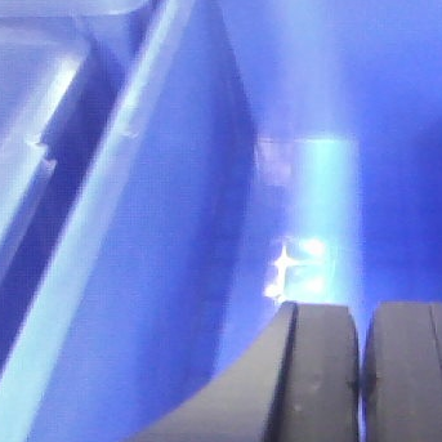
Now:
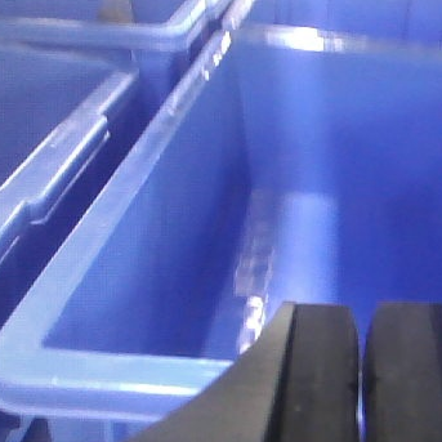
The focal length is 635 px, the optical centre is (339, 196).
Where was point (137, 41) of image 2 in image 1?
[79, 5]
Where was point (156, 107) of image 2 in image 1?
[121, 78]
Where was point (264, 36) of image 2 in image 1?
out of view
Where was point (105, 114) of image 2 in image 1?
[45, 131]
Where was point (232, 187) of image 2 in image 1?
[233, 145]
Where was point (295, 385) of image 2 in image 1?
on the gripper
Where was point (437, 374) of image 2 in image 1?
on the gripper
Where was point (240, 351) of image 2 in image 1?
hidden
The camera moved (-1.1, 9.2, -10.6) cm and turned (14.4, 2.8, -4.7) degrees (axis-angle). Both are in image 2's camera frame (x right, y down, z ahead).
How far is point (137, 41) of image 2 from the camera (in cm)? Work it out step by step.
Same point in image 1: (79, 5)
Lens distortion: small
Without the rotation = (79, 5) rotated by (-14.4, -2.8, 4.7) degrees = (65, 147)
Disparity in y = 147 − 41 = 106 px
Pixels from centre = 147 − 196 = -49 px
Depth = (focal length × move down − pixels from centre × move ahead) / disparity = (635 × 9.2 − (-49) × (-10.6)) / 106 = (5842 − 519.4) / 106 = 5322.6 / 106 = 50.2 cm
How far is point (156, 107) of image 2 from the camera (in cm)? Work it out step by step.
Same point in image 1: (121, 78)
Lens distortion: small
Without the rotation = (121, 78) rotated by (-14.4, -2.8, 4.7) degrees = (94, 219)
Disparity in y = 219 − 107 = 112 px
Pixels from centre = 219 − 196 = 23 px
Depth = (focal length × move down − pixels from centre × move ahead) / disparity = (635 × 9.2 − 23 × (-10.6)) / 112 = (5842 − (-243.8)) / 112 = 6085.8 / 112 = 54.3 cm
